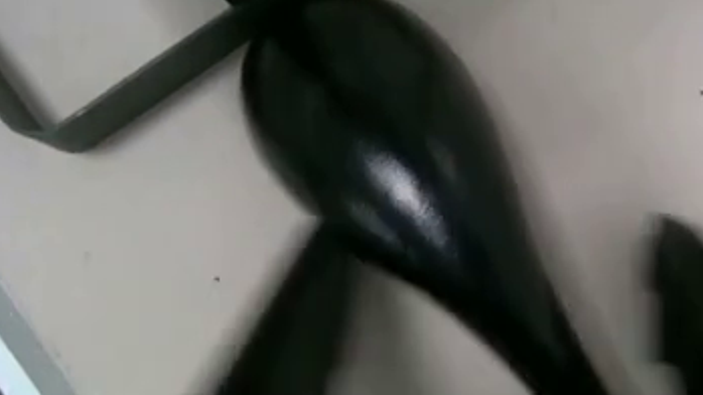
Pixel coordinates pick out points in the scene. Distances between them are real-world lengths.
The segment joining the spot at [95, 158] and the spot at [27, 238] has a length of two centimetres.
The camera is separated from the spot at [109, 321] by thirteen centimetres.
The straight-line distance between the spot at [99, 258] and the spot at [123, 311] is one centimetre.
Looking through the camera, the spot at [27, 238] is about fourteen centimetres away.
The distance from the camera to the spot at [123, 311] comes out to thirteen centimetres.
